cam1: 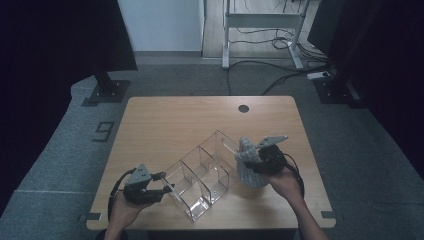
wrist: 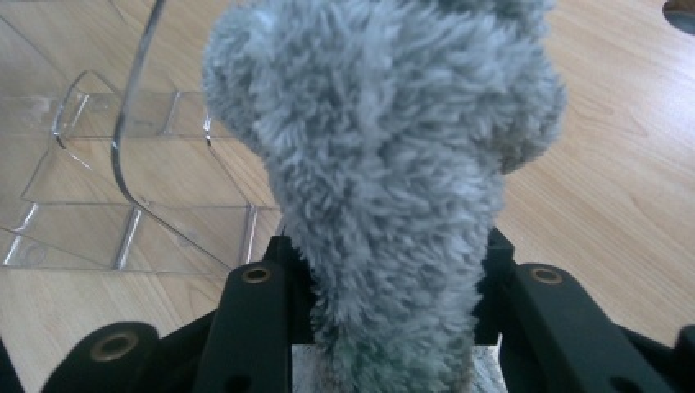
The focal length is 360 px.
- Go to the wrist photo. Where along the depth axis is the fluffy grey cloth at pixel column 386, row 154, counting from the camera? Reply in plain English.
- Roughly 6.2 centimeters.
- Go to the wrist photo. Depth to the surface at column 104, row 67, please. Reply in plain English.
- Roughly 30.3 centimeters from the viewpoint.
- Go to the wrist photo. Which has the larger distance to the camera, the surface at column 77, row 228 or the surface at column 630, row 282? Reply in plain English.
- The surface at column 77, row 228.
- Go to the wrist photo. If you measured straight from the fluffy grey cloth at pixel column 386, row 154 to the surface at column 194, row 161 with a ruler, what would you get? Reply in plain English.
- My estimate is 22.5 centimeters.
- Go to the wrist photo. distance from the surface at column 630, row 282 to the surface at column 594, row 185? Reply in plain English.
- Roughly 6.1 centimeters in a straight line.
